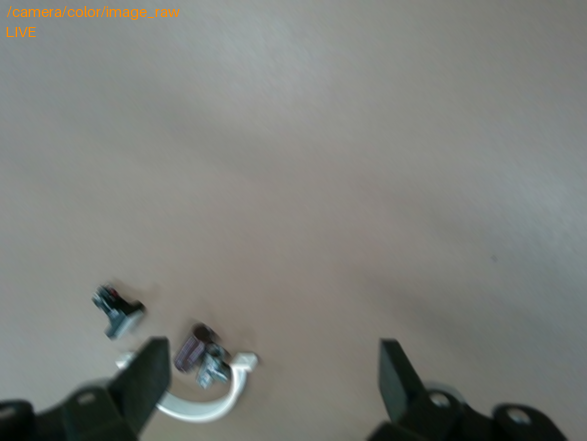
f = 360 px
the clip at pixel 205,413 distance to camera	19 inches.
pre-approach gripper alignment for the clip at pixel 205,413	5 inches left, 9 inches down.
